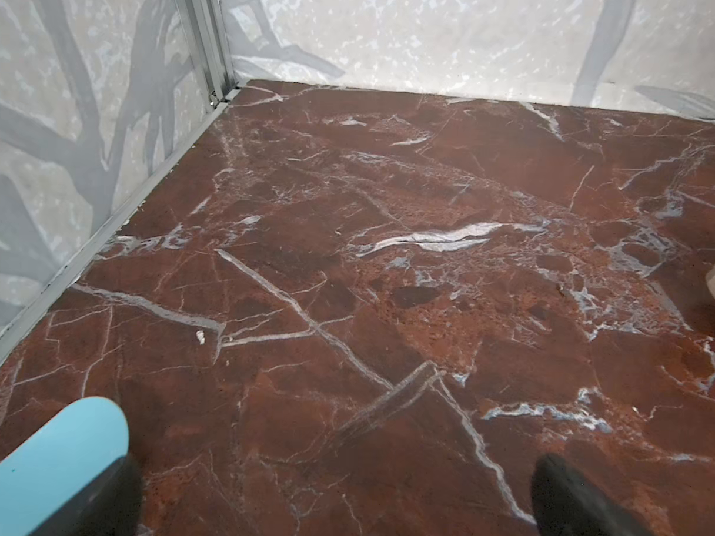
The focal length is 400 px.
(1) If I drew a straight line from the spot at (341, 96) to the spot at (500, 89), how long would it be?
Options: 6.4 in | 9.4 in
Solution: 6.4 in
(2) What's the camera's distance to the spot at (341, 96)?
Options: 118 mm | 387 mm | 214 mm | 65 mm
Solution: 387 mm
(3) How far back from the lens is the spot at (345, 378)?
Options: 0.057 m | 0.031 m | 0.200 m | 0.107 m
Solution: 0.200 m
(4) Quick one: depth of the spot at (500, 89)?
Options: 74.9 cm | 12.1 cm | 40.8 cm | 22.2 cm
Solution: 40.8 cm
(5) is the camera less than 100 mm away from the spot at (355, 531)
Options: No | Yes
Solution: No
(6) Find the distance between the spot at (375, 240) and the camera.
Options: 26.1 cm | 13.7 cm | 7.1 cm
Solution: 26.1 cm
